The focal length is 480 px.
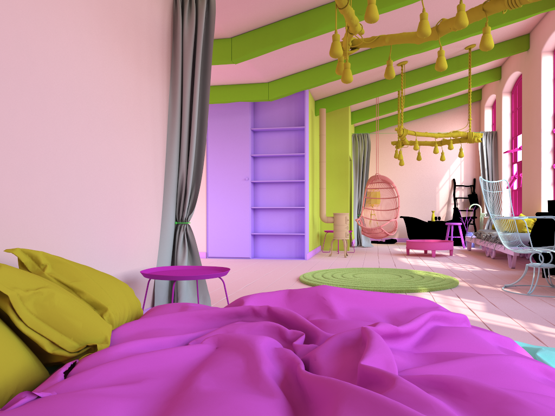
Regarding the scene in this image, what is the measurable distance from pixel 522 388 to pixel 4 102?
2380mm

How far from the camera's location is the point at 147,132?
3660mm

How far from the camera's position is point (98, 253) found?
3015mm

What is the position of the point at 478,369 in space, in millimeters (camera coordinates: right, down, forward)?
(571, 441, 1363)

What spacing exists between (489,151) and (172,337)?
1097 cm

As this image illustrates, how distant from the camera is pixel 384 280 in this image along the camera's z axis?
554 cm

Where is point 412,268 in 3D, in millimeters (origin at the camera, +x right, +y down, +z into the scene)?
(1992, 817, 7082)

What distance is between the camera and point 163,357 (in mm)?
1460

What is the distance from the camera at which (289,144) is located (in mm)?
8719

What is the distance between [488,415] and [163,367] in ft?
2.92

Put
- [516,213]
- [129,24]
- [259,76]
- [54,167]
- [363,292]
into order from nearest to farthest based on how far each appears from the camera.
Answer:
1. [363,292]
2. [54,167]
3. [129,24]
4. [259,76]
5. [516,213]

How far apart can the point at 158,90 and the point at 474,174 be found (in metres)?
11.1

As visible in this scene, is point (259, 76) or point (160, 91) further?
point (259, 76)

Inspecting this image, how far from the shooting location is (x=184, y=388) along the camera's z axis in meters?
1.28

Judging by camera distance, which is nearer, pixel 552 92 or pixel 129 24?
pixel 129 24

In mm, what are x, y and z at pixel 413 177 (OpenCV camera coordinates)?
(3764, -1003, 13325)

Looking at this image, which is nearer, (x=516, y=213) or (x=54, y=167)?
(x=54, y=167)

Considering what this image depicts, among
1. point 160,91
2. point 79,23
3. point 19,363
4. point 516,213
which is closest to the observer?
point 19,363

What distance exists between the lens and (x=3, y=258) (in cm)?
224

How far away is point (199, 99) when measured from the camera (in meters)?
4.13

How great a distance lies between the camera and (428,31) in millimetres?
3401

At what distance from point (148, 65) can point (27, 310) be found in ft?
8.36

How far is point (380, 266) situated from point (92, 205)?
17.4ft
